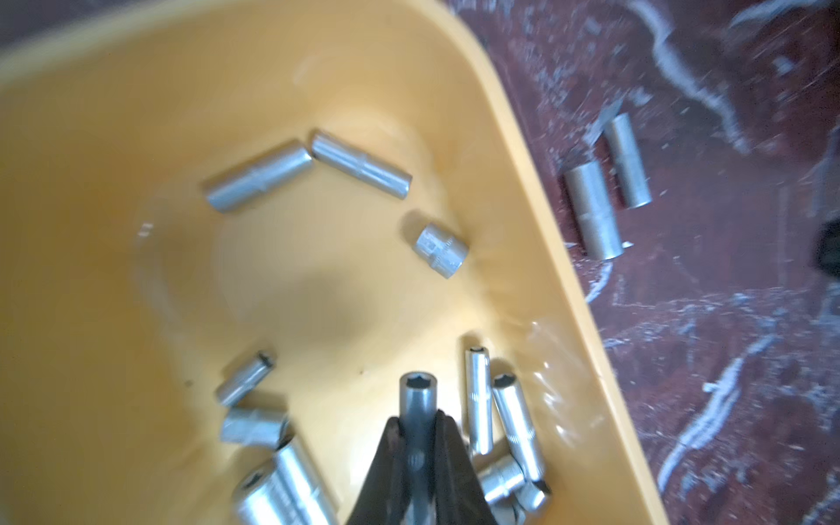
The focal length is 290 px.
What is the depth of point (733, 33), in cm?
18.0
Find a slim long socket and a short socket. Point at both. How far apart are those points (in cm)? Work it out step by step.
Slim long socket: pixel (479, 398), depth ≈ 14.4 cm
Short socket: pixel (444, 252), depth ≈ 13.5 cm
Gap across the image ≈ 6.9 cm
Depth gap = 14.4 - 13.5 = 0.9 cm
Straight-line distance = √(gap across the image² + depth gap²) = √(6.9² + 0.9²) = 7.0 cm
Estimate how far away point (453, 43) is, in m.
0.085
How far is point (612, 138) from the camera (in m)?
0.162
